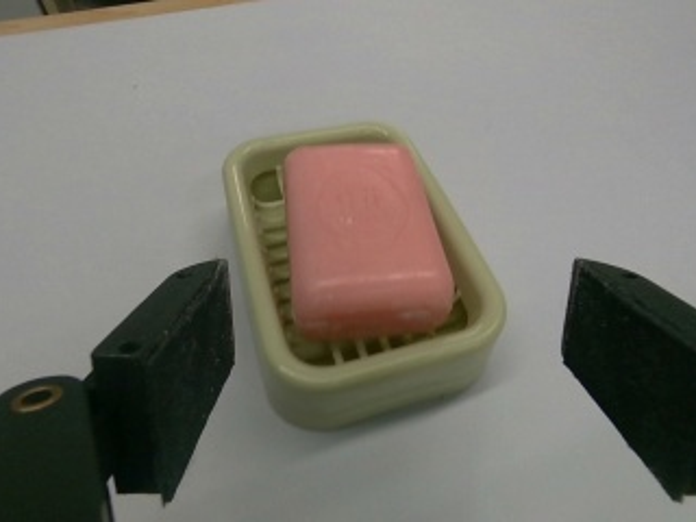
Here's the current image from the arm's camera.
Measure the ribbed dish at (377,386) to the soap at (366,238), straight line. about 4.9 cm
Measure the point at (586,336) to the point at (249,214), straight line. about 13.0 cm
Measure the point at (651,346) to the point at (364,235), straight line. about 9.9 cm
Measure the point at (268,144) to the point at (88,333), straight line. about 10.6 cm
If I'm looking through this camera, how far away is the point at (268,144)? about 20.8 cm
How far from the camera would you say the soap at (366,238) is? about 16.1 cm
